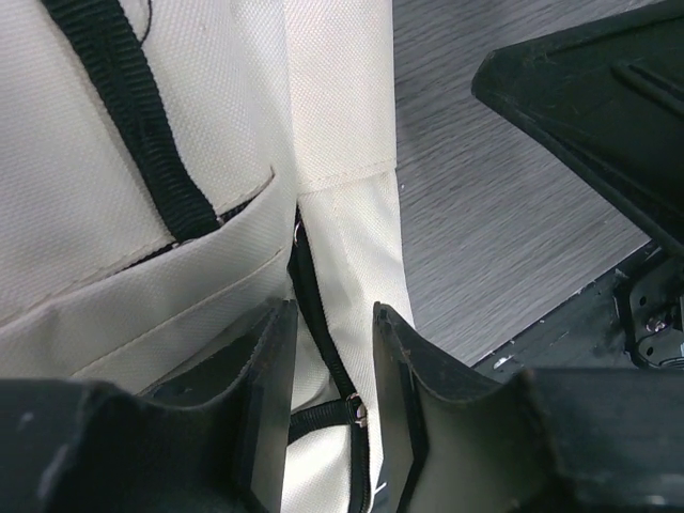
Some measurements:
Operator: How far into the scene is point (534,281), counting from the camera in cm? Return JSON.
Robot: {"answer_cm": 22.9}
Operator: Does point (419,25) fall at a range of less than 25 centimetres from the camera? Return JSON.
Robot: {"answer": true}
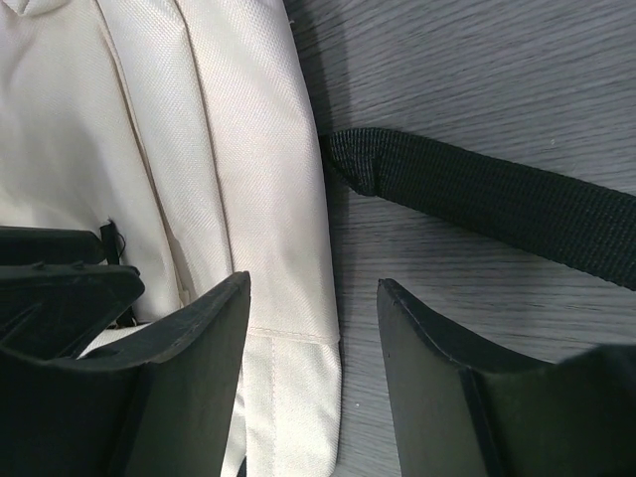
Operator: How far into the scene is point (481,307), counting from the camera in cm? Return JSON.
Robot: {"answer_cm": 14.2}
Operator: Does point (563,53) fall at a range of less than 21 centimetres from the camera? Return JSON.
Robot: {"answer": true}
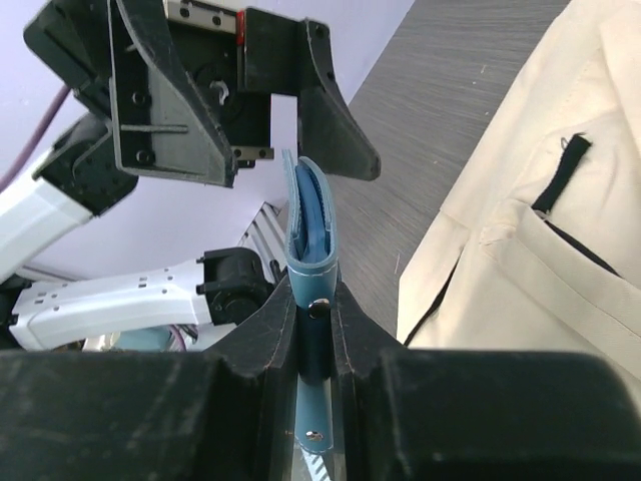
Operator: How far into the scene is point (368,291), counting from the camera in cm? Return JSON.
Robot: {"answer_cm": 45.6}
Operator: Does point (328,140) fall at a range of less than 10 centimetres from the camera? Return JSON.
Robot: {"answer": false}
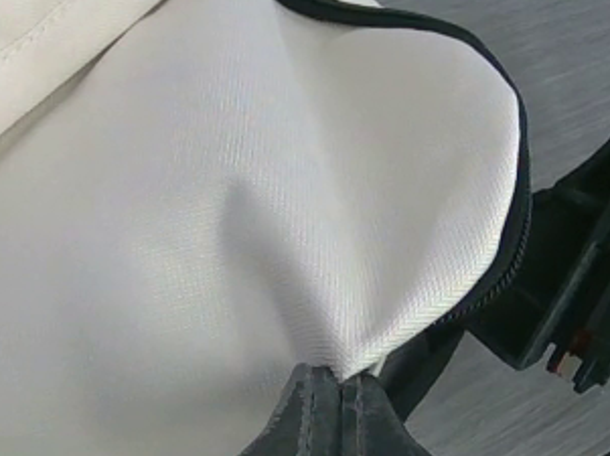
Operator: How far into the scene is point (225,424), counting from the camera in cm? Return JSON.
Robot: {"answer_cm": 17.2}
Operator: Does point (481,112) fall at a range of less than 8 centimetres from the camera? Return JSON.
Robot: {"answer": false}
